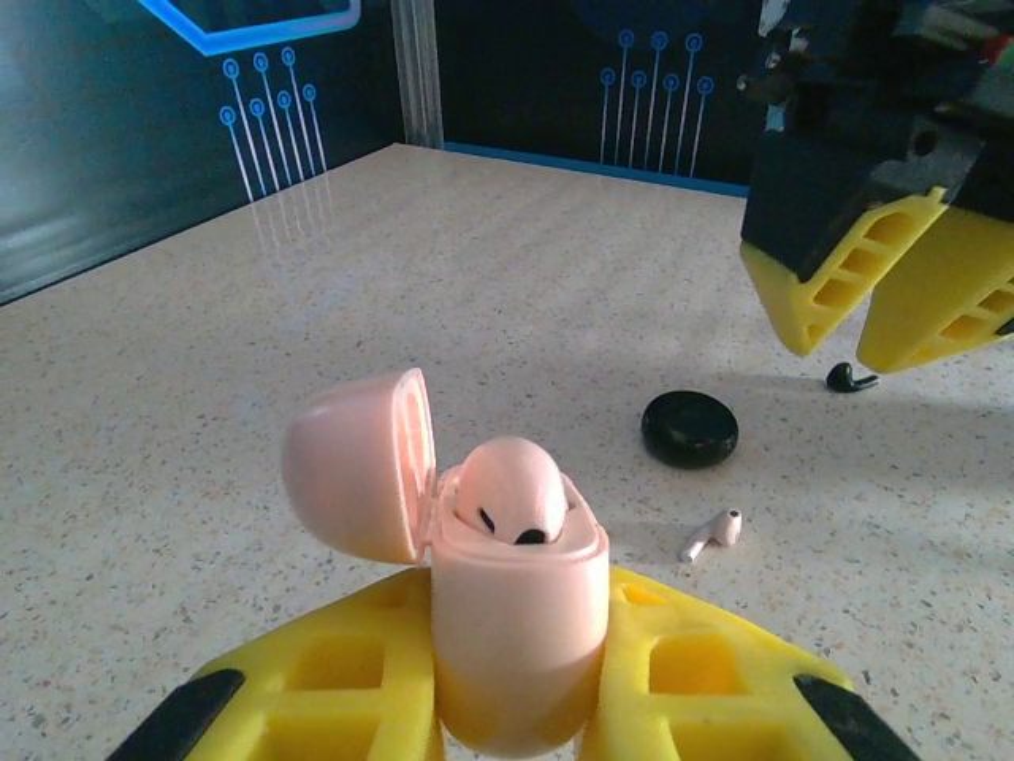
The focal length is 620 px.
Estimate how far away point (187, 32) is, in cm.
54.4
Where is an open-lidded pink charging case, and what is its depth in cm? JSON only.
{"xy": [518, 611], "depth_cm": 6.1}
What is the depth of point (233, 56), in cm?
58.8
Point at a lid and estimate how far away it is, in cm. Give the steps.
Pixel: (357, 452)
Endpoints: (358, 381), (358, 555)
Size in the image = 555 − 381 = 174 px
Physical size ≈ 1.9 cm
Distance = focal length × physical size / size in the image = 620 × 1.9 / 174 = 6.8 cm
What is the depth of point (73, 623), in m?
0.25
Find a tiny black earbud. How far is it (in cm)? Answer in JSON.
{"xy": [840, 381], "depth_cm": 35.9}
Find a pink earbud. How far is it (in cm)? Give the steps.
Pixel: (512, 498)
Endpoints: (457, 489), (563, 489)
Size in the image = 563 − 457 = 106 px
Physical size ≈ 1.2 cm
Distance = focal length × physical size / size in the image = 620 × 1.2 / 106 = 7.0 cm
